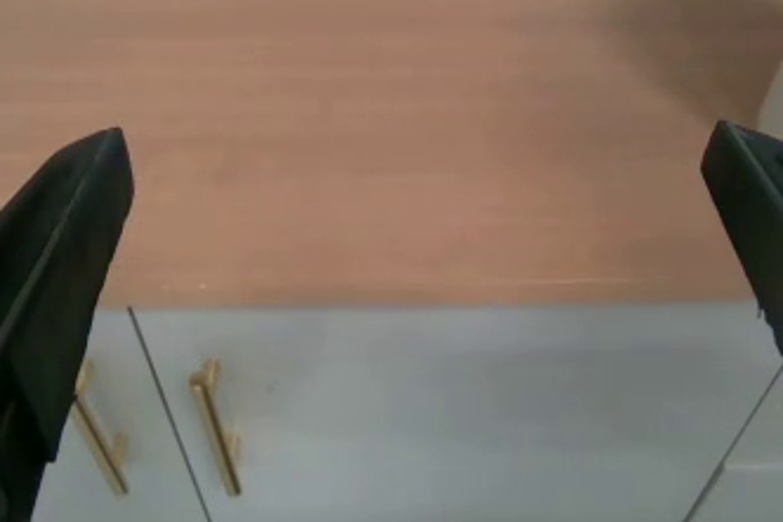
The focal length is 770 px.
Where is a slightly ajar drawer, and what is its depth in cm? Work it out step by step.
Position in the image: (487, 445)
Edges: (186, 445), (731, 440)
Size in the image = sqrt((731 - 186)^2 + (445 - 440)^2) = 545 px
True size: about 40.6 cm
Depth = focal length * true size / size in the image = 770 * 40.6 / 545 = 57.4 cm
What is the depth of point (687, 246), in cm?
43.0
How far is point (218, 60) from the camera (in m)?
0.568
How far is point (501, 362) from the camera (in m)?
0.474
